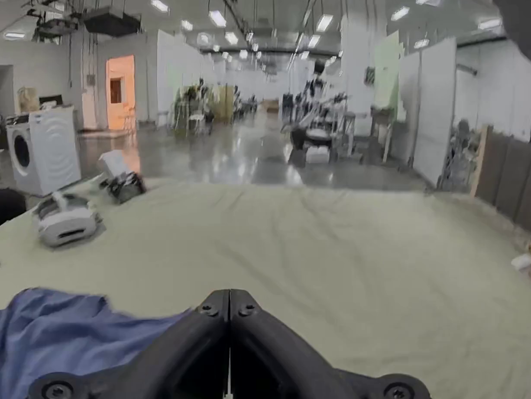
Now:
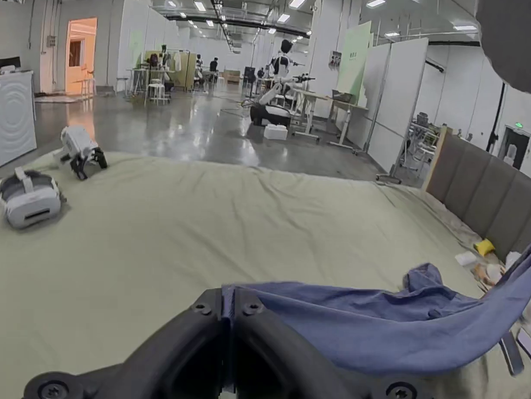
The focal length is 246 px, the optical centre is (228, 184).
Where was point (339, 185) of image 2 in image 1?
[383, 198]
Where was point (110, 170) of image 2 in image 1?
[148, 194]
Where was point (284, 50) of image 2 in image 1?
[318, 72]
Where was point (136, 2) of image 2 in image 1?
[170, 39]
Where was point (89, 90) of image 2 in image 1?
[132, 125]
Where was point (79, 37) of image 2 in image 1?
[118, 75]
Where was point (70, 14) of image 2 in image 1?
[107, 54]
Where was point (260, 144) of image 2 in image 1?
[303, 167]
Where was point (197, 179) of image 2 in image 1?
[235, 200]
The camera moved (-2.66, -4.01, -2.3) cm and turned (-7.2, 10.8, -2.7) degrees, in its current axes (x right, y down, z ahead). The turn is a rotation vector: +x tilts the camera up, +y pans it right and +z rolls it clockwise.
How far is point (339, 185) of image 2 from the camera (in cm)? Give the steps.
In image 1: (383, 198)
Lens distortion: too large to triangulate
Depth by eye ≈ 102.3 cm
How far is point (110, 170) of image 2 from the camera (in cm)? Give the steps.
In image 1: (148, 194)
Lens distortion: too large to triangulate
Depth by eye ≈ 87.4 cm
